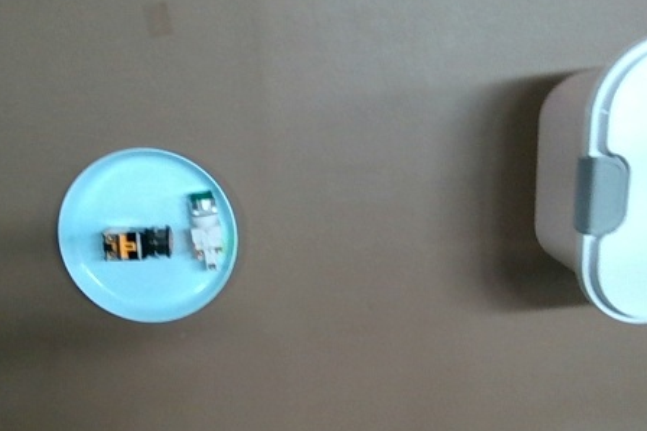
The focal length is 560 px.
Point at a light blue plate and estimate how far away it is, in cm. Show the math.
Pixel: (137, 188)
Endpoints: (58, 235), (236, 235)
Apparent size = 236 - 58 = 178 px
Real size ~ 18.6 cm
Distance from the camera = focal length * real size / apparent size = 560 * 18.6 / 178 = 58.5 cm
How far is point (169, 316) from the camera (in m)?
0.61
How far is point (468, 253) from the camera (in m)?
0.62
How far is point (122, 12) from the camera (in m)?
0.54
